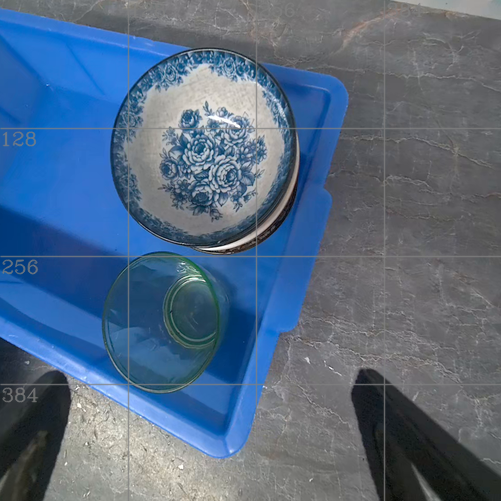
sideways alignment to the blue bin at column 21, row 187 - Left by 8.6 inches
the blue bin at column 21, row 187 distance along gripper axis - 10.7 inches
